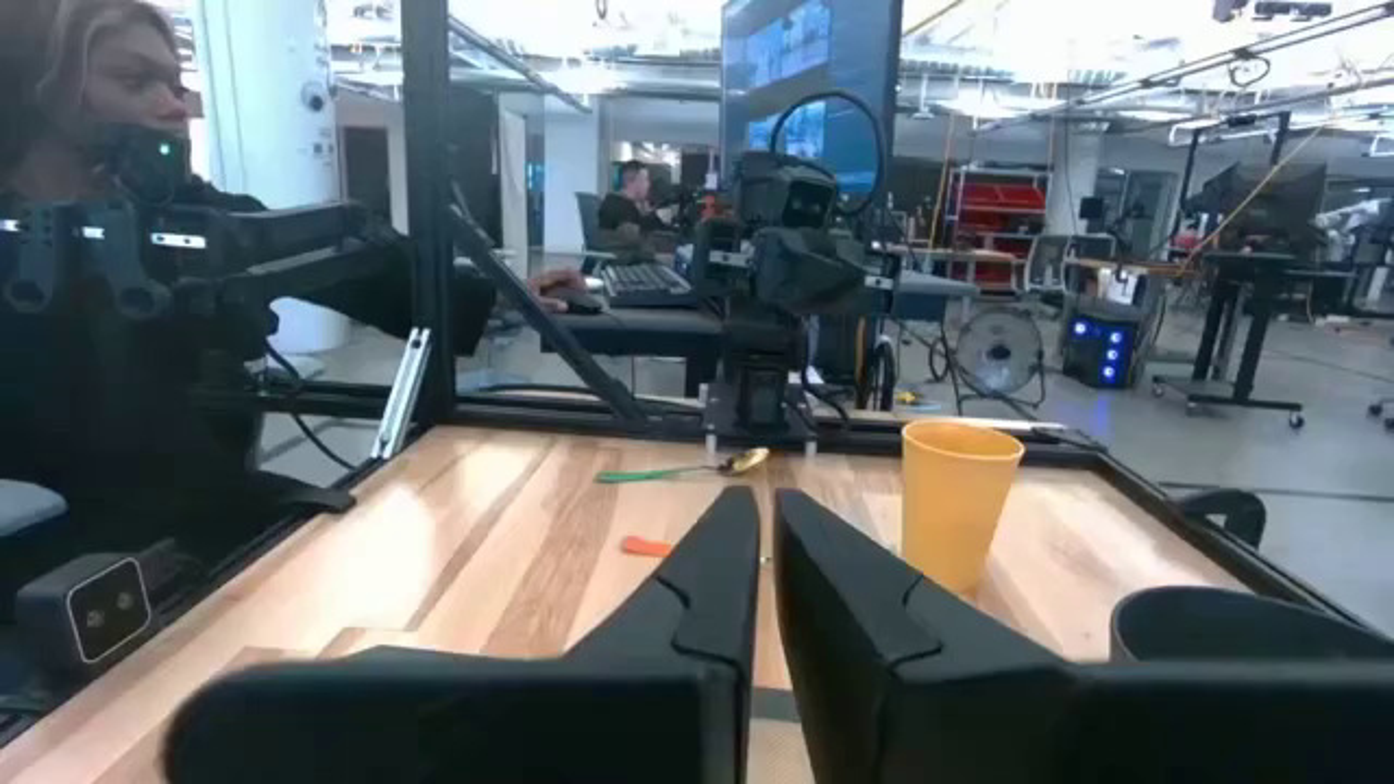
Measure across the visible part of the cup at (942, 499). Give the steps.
Real span ≈ 6.4 cm
Edge pixels: (904, 487), (997, 518)
Span in pixels = √((997 - 904)² + (518 - 487)²) = 98 px
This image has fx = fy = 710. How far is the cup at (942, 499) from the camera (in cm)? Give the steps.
Depth = focal length · real span / span in pixels = 710 · 6.4 / 98 = 46.4 cm
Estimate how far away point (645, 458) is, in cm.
71.8
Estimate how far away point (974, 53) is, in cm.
509.5
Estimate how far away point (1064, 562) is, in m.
0.55
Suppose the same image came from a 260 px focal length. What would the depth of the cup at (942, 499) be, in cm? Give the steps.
Depth = focal length · real span / span in pixels = 260 · 6.4 / 98 = 17.0 cm
